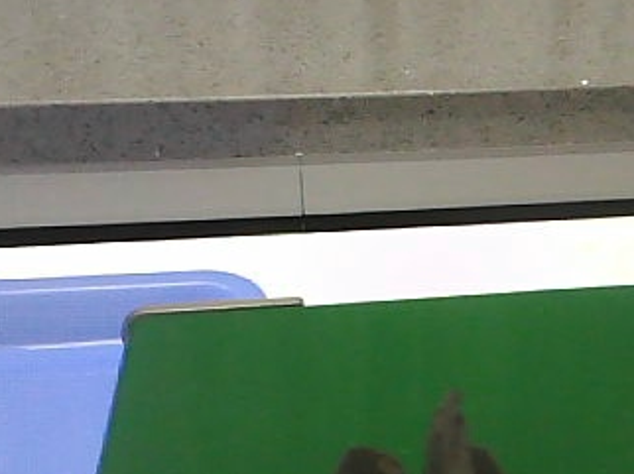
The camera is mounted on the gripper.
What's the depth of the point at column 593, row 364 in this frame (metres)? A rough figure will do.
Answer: It's 0.40 m away.
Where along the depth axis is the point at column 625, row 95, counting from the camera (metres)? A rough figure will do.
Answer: Approximately 0.58 m.
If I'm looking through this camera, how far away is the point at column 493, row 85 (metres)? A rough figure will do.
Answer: Depth: 0.59 m.
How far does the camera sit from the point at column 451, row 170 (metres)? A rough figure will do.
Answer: 0.62 m or so.
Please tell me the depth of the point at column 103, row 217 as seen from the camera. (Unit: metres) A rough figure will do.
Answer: I'd say 0.64 m.
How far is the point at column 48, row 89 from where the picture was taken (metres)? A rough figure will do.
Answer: The depth is 0.60 m.
